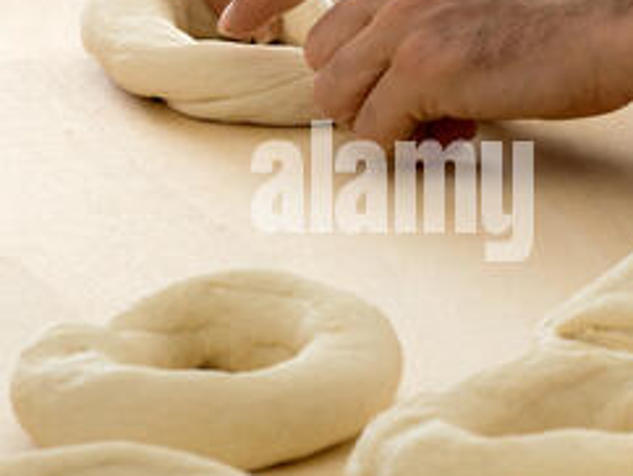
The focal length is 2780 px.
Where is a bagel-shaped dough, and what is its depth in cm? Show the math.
Location: (215, 370)
Edge pixels: (11, 391), (398, 354)
Apparent span = sqrt((398 - 11)^2 + (391 - 354)^2) = 389 px
Physical span ≈ 12.5 cm
Distance from the camera = focal length * physical span / apparent span = 2780 * 12.5 / 389 = 89.3 cm
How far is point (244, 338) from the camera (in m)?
0.931
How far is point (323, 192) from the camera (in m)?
1.051
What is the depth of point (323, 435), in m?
0.888
